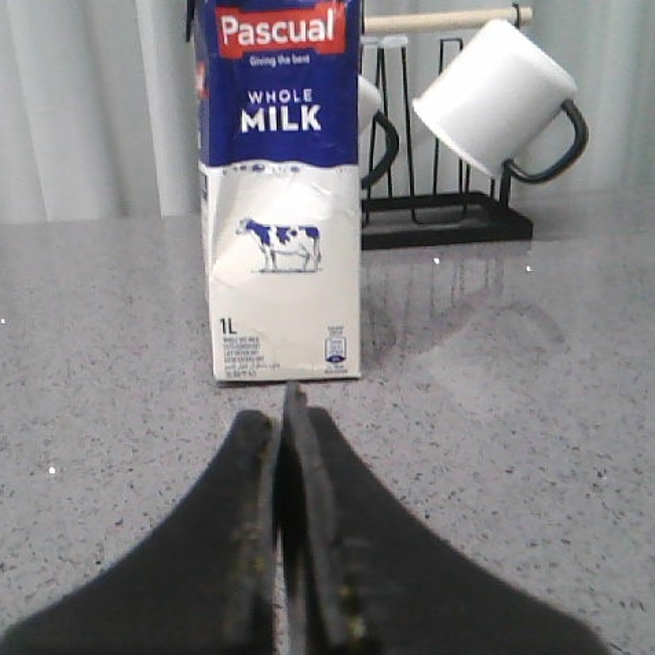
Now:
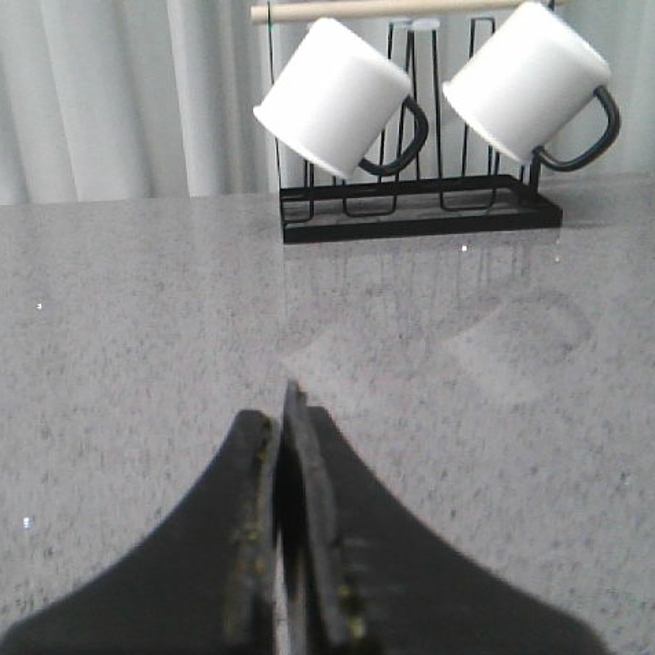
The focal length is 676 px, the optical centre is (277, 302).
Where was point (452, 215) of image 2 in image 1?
[424, 228]
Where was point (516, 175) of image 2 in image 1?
[487, 190]
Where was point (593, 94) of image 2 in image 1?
[560, 107]
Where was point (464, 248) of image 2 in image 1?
[437, 260]
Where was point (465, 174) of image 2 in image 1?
[437, 189]
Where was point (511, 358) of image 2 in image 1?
[484, 362]
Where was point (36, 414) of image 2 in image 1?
out of view
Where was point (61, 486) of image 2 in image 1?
[17, 498]
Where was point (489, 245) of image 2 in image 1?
[461, 257]
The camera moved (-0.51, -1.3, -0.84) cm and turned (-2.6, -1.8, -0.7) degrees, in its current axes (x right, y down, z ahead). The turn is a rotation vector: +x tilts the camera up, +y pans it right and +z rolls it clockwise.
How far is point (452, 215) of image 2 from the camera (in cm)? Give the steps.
In image 1: (424, 228)
Lens distortion: small
Without the rotation = (424, 228) rotated by (2.6, 1.8, 0.7) degrees = (448, 198)
Shift in y = 198 - 215 = -17 px
Pixels from centre = 198 - 302 = -104 px
Depth = (focal length * move down - pixels from centre * move ahead) / shift = (676 * (-1.3) - (-104) * (-0.84)) / (-17) = (-878.8 - 87.36) / (-17) = -966.16 / (-17) = 56.8 cm
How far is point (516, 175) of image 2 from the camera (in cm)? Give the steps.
In image 1: (487, 190)
Lens distortion: small
Without the rotation = (487, 190) rotated by (2.6, 1.8, 0.7) degrees = (514, 160)
Shift in y = 160 - 175 = -15 px
Pixels from centre = 160 - 302 = -142 px
Depth = (focal length * move down - pixels from centre * move ahead) / shift = (676 * (-1.3) - (-142) * (-0.84)) / (-15) = (-878.8 - 119.28) / (-15) = -998.08 / (-15) = 66.5 cm
